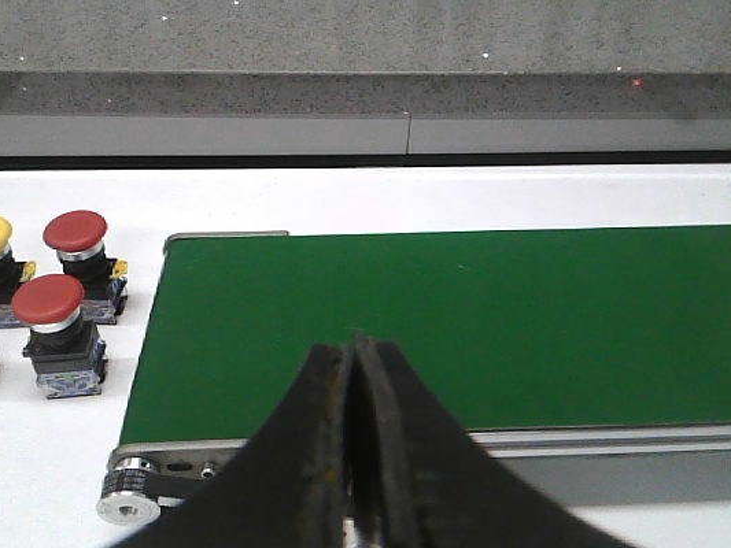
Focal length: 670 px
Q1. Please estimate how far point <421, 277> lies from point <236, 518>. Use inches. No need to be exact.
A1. About 14 inches, straight-line.

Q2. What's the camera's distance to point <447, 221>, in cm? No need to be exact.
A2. 56 centimetres, roughly.

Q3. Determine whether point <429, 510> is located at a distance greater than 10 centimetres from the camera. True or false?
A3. False

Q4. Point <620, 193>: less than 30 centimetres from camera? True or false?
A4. False

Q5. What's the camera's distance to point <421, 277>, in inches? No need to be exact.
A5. Close to 16 inches.

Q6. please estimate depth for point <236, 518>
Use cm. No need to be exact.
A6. Roughly 7 centimetres.

